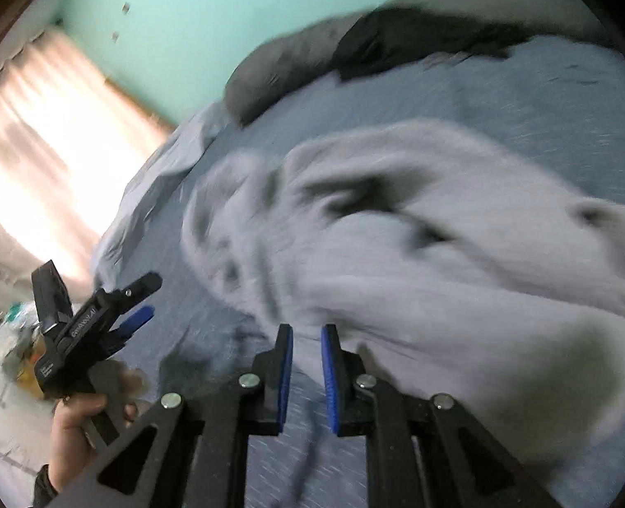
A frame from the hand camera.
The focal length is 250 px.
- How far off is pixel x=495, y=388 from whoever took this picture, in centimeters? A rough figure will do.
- 10 cm
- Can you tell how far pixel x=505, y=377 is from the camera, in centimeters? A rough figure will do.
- 9 cm
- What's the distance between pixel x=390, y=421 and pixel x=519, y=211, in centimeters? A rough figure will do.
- 15 cm
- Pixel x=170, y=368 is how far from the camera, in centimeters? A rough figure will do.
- 27 cm
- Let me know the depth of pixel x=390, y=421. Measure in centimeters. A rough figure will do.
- 6 cm
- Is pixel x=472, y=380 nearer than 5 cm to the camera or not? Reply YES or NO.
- NO
